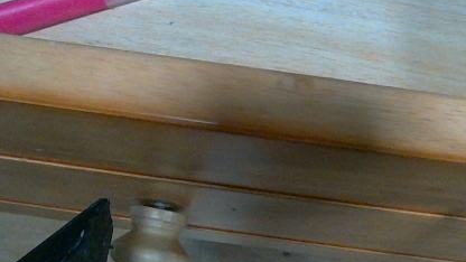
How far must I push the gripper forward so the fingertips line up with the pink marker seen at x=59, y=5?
~0.111 m.
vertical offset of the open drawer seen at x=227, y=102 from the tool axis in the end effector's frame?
Up: 0.034 m.
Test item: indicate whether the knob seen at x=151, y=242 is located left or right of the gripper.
Left.
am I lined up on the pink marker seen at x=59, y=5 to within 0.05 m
No.
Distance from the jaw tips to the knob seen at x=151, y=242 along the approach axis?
~0.006 m.
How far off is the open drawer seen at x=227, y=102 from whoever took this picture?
~0.074 m.
